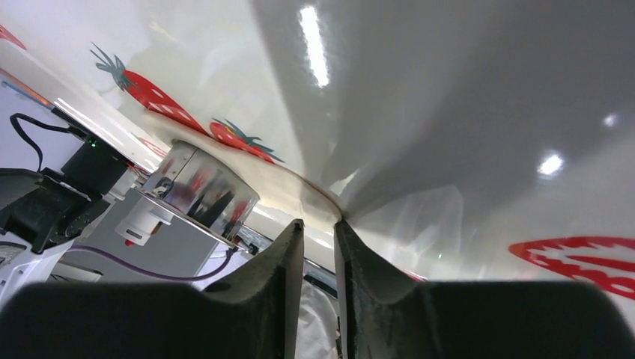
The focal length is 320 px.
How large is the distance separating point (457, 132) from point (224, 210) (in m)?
0.14

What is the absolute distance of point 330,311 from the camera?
1065 millimetres

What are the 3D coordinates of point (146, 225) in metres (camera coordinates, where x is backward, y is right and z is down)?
(-0.892, -0.483, 0.117)

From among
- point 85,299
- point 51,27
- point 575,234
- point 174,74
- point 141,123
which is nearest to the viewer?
point 85,299

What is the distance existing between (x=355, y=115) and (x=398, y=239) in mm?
76

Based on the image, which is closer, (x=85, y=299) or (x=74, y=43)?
(x=85, y=299)

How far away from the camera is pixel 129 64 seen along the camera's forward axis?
11.9cm

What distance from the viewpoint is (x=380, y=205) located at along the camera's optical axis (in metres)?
0.11

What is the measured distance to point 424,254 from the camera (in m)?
0.13

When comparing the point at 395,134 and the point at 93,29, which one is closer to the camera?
the point at 395,134

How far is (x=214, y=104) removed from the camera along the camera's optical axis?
0.11 meters

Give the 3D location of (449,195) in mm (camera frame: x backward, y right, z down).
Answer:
(-78, 31, 3)

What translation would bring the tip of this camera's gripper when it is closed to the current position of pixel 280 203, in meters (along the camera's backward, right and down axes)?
(-0.041, -0.023, -0.006)

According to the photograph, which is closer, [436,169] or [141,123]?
[436,169]

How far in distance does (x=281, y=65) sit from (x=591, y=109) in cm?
5.3

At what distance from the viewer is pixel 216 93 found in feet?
0.33

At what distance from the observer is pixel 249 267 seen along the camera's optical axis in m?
0.09

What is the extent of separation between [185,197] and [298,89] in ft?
0.37

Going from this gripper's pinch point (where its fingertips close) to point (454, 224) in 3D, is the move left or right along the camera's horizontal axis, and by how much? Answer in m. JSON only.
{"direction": "right", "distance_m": 0.039}

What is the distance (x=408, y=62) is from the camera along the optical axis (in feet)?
0.16

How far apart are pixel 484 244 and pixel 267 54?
3.04 inches

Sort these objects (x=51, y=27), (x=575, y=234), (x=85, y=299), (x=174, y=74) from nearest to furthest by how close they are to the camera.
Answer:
(x=85, y=299), (x=575, y=234), (x=174, y=74), (x=51, y=27)

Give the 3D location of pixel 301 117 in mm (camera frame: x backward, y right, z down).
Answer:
(-83, -5, -17)

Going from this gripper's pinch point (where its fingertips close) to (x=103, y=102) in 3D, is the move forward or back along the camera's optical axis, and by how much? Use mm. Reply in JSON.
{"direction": "forward", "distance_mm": 60}

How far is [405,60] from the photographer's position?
0.05 metres

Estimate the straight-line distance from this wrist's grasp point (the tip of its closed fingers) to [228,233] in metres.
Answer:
0.06

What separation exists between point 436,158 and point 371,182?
3.1 centimetres
